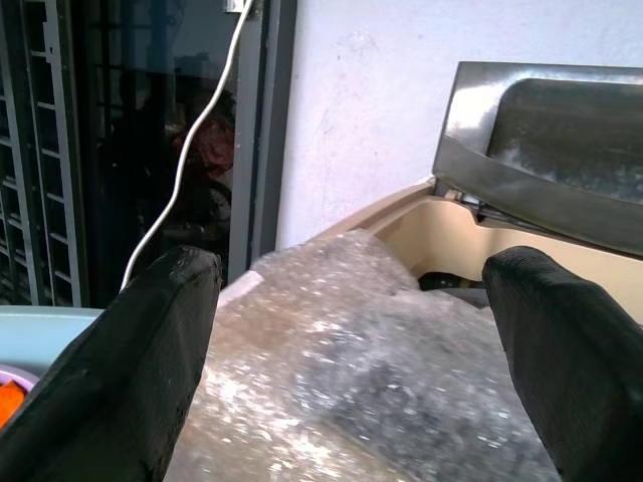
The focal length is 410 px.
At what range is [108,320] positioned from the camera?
0.068 metres

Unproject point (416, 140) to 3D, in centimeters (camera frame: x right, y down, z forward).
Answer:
(14.8, -14.9, 63.1)

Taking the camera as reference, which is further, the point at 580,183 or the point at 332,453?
the point at 580,183

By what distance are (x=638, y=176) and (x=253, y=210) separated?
2.004 ft

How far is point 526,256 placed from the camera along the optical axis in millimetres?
93

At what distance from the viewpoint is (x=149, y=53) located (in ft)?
3.625

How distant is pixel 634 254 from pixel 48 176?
4.459ft

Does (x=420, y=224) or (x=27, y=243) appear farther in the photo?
(x=27, y=243)

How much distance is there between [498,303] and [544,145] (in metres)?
0.382

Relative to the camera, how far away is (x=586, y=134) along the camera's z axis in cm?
39.5

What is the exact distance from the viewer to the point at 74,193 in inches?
47.36

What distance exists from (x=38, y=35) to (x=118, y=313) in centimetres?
118.2

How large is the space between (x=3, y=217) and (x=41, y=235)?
14.7 centimetres

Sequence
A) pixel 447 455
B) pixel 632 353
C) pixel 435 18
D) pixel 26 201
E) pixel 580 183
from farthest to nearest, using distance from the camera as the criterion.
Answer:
pixel 26 201 → pixel 435 18 → pixel 580 183 → pixel 447 455 → pixel 632 353

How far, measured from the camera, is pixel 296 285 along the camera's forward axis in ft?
0.843

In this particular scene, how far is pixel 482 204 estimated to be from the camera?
45.9cm

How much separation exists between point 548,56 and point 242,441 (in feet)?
1.886

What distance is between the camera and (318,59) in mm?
668

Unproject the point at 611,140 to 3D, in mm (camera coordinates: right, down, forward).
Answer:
(276, -91, 385)

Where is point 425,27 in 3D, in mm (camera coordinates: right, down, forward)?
(151, -302, 587)

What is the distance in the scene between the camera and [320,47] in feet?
2.171

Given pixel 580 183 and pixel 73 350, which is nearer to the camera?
pixel 73 350

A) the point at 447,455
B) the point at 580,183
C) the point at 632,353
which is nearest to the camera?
the point at 632,353
